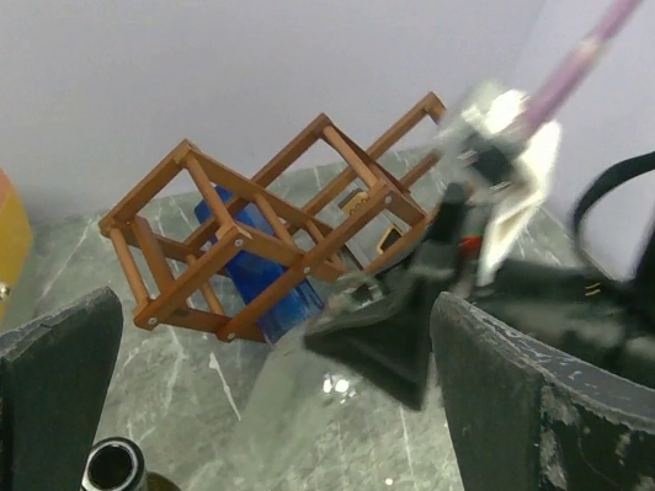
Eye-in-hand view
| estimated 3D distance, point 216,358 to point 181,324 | 12.9 cm. |
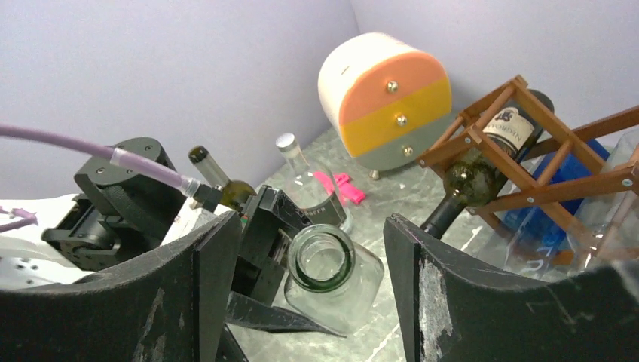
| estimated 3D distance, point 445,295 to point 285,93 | 82.1 cm. |
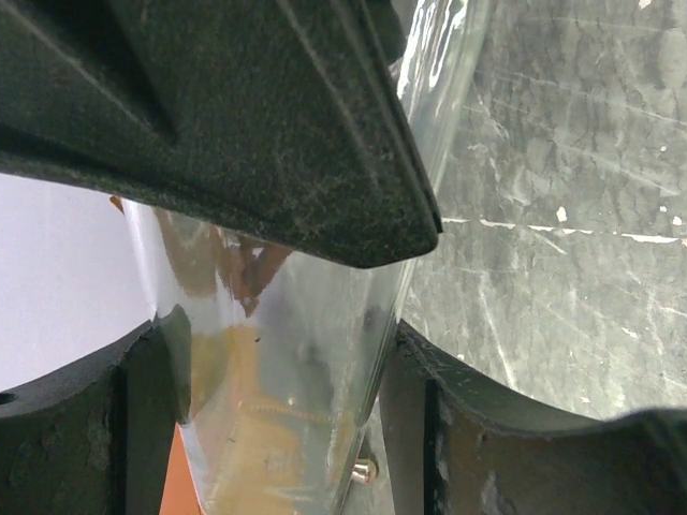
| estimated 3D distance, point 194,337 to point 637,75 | 25.5 cm. |
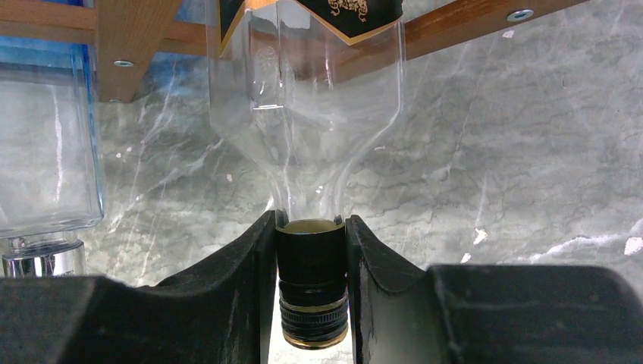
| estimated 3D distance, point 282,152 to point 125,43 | 7.1 cm. |
